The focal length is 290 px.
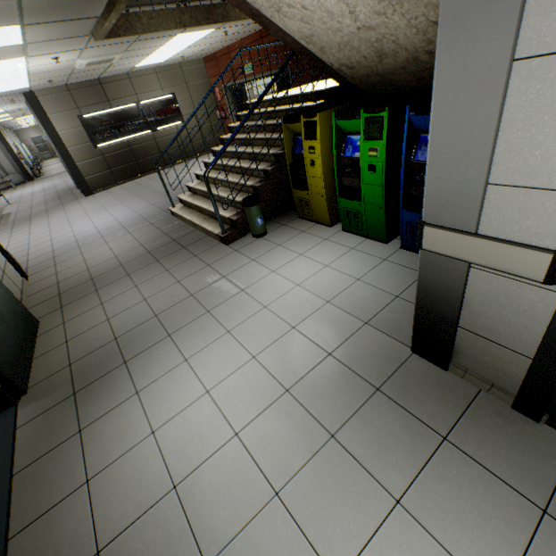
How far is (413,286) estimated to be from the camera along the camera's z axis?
3.03m

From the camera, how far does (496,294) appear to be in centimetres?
162

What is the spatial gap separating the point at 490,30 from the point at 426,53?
251 centimetres

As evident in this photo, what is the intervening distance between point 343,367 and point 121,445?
1871 mm

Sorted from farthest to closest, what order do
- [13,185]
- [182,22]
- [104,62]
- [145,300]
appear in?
1. [13,185]
2. [104,62]
3. [182,22]
4. [145,300]

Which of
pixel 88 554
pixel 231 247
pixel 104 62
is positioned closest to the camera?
pixel 88 554

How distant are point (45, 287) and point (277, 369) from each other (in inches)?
184

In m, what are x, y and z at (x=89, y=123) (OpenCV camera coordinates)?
(-6.46, -5.29, 9.79)

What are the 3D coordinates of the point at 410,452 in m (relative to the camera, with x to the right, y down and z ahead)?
(0.84, 1.10, 1.80)

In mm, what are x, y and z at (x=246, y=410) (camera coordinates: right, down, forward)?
(-249, 1055, 2261)

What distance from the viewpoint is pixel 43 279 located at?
17.0ft

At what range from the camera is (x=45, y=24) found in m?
3.87

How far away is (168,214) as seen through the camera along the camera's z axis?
22.2 ft

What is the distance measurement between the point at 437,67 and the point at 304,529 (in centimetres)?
245

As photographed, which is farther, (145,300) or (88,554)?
(145,300)

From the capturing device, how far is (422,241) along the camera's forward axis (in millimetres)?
1768

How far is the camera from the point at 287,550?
1547mm

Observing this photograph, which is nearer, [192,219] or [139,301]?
[139,301]

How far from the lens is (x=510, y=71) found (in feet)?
3.73

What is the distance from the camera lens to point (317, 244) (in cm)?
417

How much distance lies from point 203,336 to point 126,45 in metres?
6.81

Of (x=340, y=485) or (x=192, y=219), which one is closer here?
(x=340, y=485)

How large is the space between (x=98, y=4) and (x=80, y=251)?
4172mm
